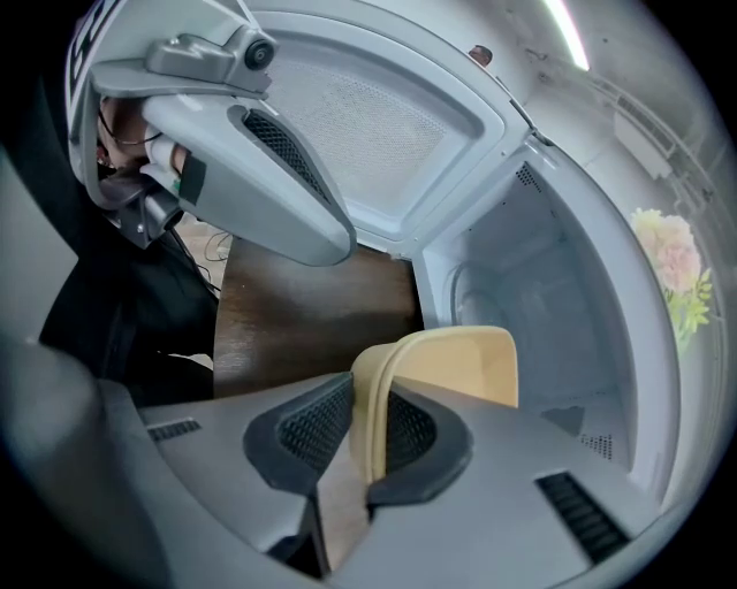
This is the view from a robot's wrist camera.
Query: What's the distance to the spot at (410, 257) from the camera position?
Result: Roughly 0.279 meters from the viewpoint.
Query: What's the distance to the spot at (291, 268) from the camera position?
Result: Roughly 0.207 meters from the viewpoint.
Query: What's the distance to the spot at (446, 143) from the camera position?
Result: Roughly 0.131 meters from the viewpoint.
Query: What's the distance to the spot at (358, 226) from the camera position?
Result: Roughly 0.230 meters from the viewpoint.
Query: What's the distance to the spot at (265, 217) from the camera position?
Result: Roughly 0.053 meters from the viewpoint.
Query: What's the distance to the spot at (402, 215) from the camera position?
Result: Roughly 0.220 meters from the viewpoint.
